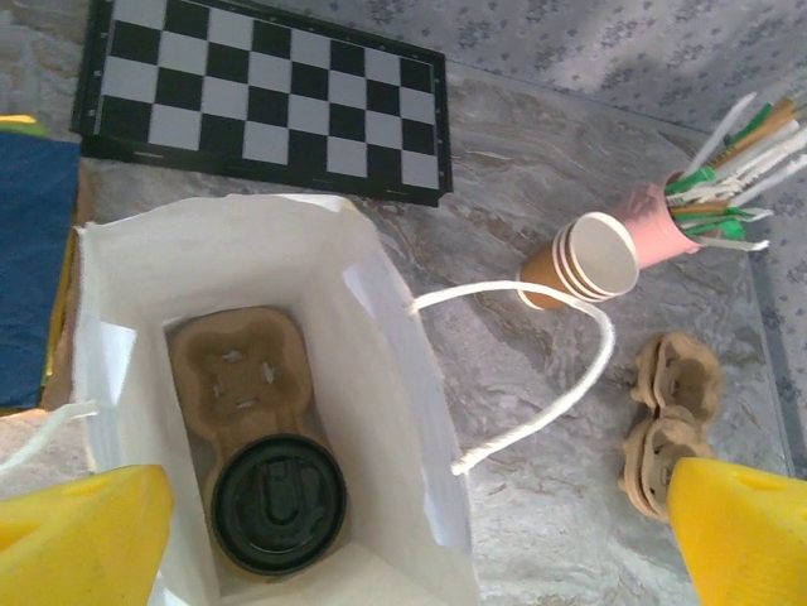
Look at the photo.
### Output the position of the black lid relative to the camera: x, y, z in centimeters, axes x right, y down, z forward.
-8.4, 13.1, 31.7

